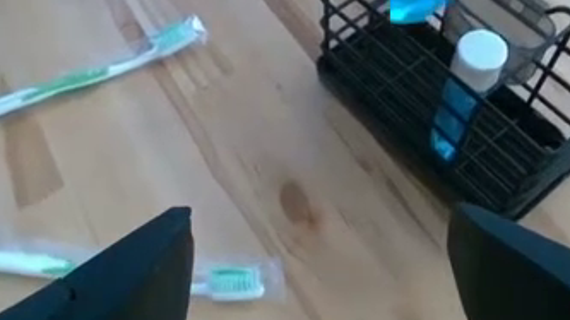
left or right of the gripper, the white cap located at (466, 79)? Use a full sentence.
To line up with the white cap located at (466, 79), the gripper must shift right.
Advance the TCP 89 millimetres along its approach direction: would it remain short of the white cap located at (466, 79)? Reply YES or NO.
YES.
